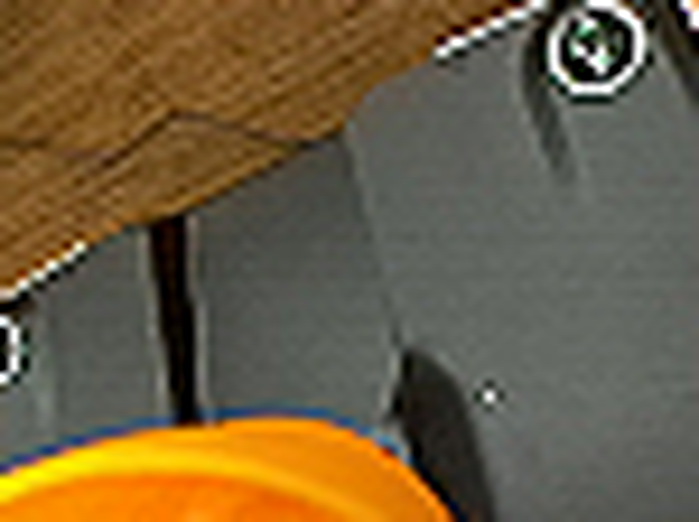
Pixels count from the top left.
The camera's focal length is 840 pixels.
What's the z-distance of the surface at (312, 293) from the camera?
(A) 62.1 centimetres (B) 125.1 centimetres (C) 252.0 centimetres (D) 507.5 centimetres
(A) 62.1 centimetres
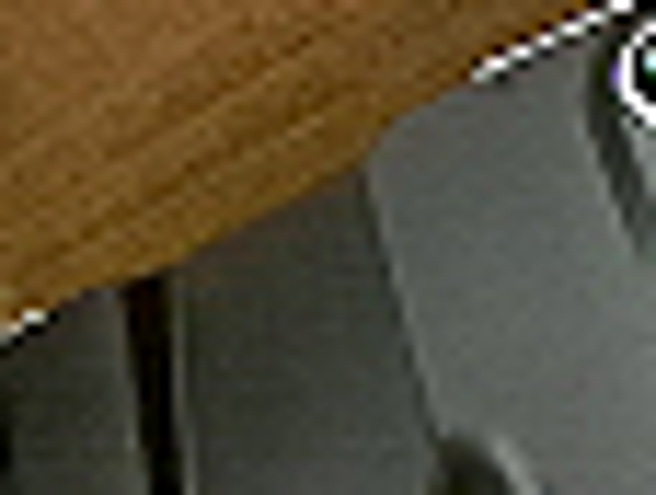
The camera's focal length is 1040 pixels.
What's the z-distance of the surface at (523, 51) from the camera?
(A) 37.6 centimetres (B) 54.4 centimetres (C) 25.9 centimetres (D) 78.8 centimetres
(B) 54.4 centimetres
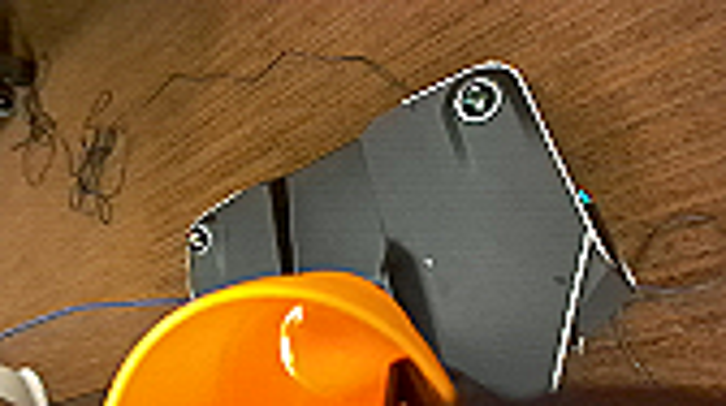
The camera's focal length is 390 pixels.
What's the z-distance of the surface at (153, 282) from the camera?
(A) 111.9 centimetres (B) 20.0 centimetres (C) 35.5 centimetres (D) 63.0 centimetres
(A) 111.9 centimetres
